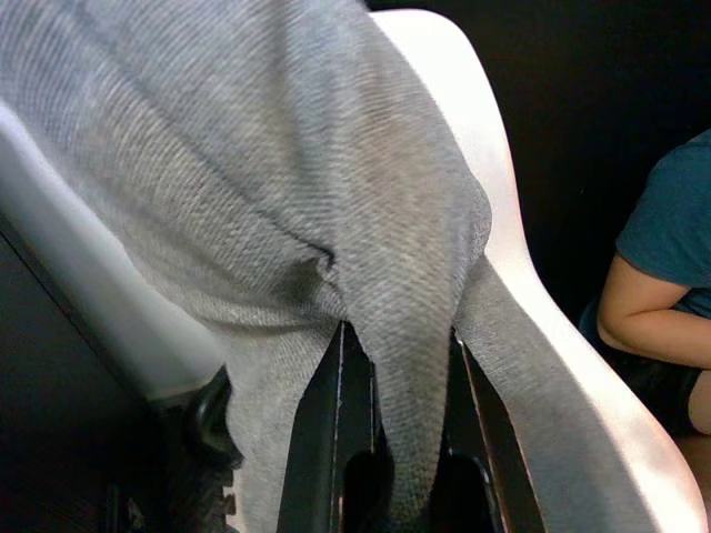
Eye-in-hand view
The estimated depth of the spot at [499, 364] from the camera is 0.110 metres.
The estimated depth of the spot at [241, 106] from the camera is 0.071 metres.
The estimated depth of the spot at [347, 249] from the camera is 0.069 metres.
